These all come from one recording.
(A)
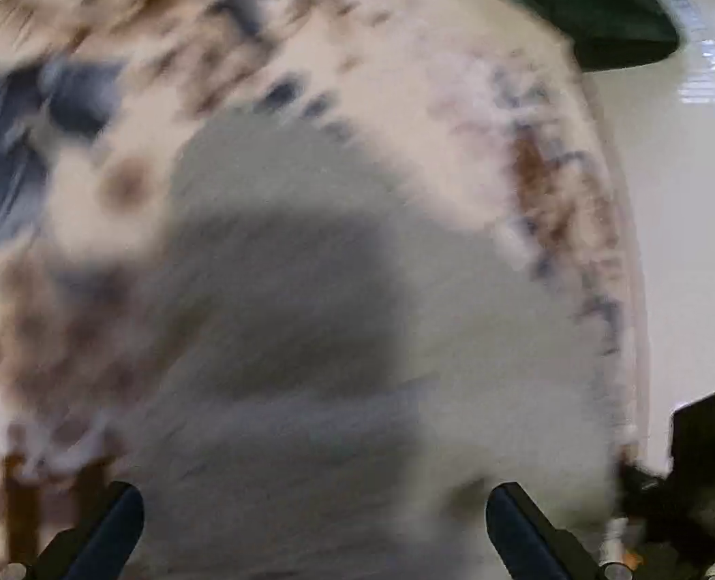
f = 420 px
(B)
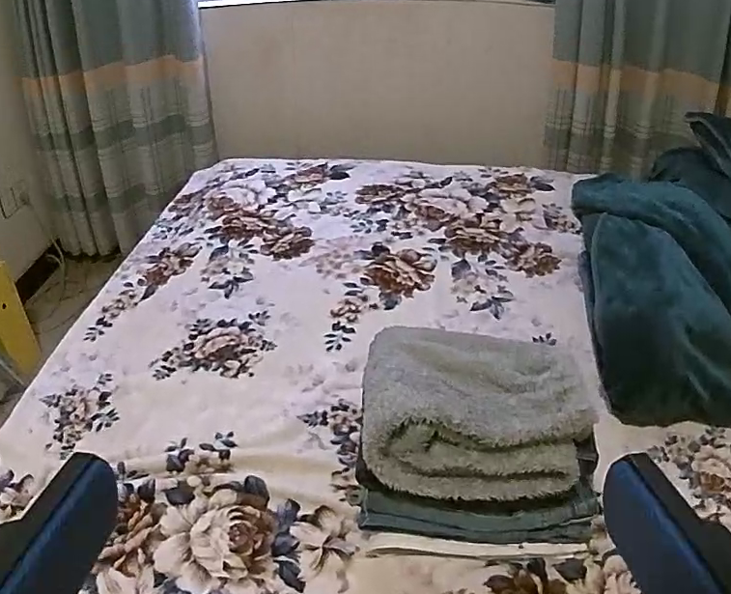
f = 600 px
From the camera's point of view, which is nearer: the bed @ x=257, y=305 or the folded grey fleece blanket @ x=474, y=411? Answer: folded grey fleece blanket
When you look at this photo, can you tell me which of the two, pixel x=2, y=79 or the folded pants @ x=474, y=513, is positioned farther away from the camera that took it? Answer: pixel x=2, y=79
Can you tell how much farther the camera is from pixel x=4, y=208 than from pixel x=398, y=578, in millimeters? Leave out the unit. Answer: 1290
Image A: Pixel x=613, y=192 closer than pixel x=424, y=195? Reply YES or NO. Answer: NO
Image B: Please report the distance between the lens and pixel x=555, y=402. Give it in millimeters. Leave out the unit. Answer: 676
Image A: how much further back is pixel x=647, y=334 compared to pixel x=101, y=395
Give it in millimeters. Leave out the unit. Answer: 445
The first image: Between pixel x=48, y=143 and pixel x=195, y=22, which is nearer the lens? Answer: pixel x=48, y=143
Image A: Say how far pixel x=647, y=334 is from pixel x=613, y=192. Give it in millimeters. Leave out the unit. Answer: 242
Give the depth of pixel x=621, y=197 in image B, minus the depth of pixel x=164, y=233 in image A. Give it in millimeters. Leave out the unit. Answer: 1054
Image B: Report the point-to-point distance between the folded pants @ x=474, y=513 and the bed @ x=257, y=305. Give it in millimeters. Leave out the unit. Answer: 661
